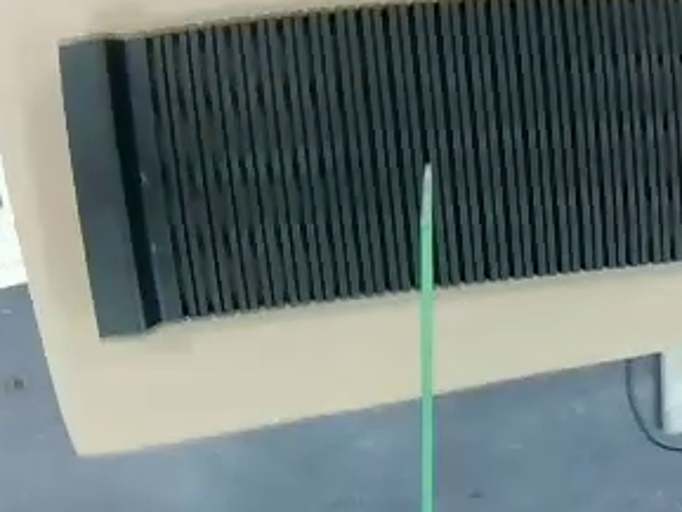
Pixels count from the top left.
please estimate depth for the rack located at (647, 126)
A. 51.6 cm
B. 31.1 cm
A
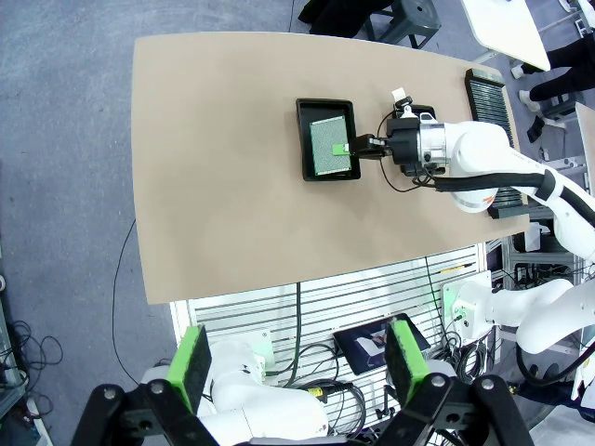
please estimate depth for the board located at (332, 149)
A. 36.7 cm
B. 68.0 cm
B
